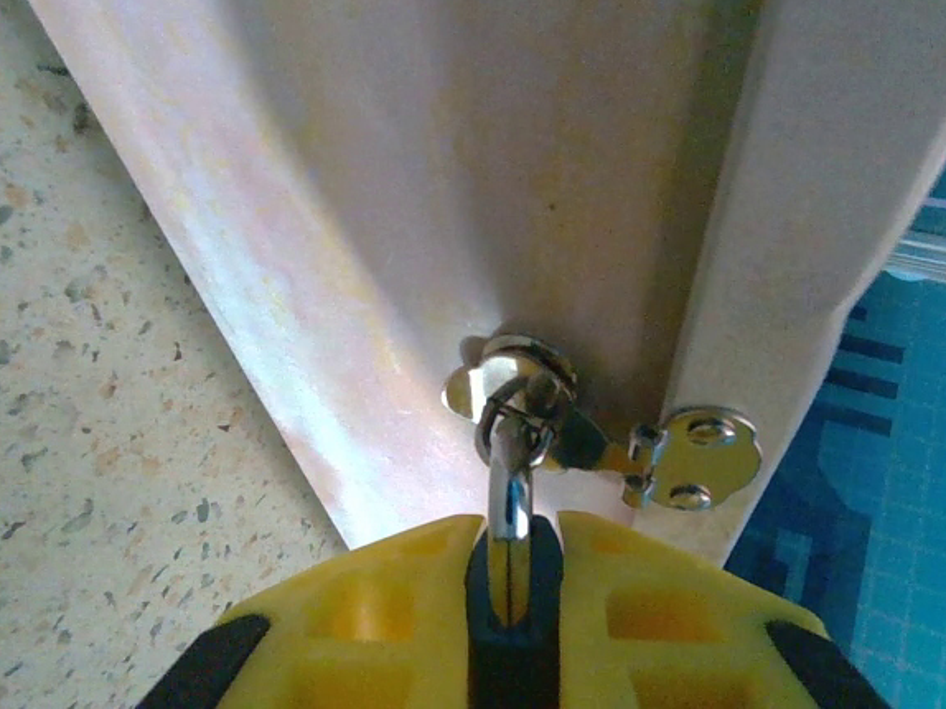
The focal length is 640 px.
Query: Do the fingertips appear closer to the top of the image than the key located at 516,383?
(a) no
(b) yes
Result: a
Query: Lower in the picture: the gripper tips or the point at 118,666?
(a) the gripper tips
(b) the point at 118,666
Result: b
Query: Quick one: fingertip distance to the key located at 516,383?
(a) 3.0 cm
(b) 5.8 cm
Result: a
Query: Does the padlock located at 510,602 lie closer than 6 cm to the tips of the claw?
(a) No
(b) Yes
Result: b
